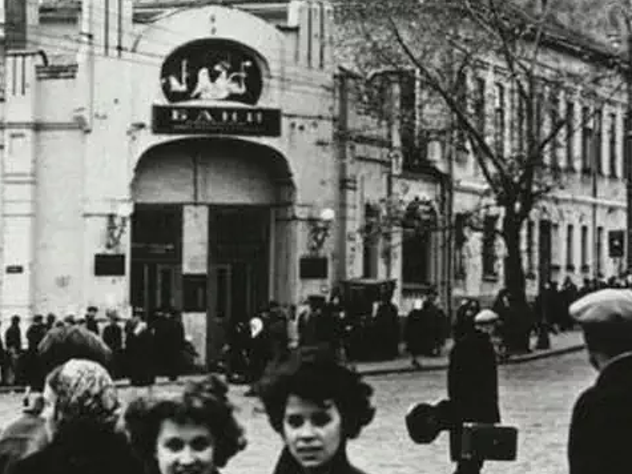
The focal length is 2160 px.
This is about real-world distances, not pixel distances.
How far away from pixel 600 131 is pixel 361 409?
111 ft

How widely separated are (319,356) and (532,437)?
1938cm

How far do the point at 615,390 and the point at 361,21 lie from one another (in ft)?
122

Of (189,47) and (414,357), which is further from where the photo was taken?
(189,47)

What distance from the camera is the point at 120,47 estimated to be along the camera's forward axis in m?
41.8

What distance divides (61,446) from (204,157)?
35479 millimetres

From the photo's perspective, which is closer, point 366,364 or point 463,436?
point 463,436

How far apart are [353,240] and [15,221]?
6418mm

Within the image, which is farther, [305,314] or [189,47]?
[189,47]

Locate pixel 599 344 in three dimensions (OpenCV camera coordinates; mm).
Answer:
(889, 337, 6746)

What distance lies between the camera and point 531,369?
33.6m

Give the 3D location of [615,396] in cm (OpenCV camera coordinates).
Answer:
(93, 49, 664)

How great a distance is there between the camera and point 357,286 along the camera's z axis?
38.4 metres

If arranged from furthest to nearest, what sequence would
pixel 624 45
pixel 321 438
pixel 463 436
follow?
pixel 624 45, pixel 463 436, pixel 321 438

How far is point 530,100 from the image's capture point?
41.3 m

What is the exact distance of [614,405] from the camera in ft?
21.8

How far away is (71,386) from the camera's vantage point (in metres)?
6.61

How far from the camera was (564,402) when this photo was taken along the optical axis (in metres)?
29.8

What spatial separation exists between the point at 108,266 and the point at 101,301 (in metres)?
0.81

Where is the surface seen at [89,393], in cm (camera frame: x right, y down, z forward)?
(-68, 47, 661)

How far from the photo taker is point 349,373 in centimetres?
573

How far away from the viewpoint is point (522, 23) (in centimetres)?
4283

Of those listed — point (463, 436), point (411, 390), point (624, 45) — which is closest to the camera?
point (463, 436)
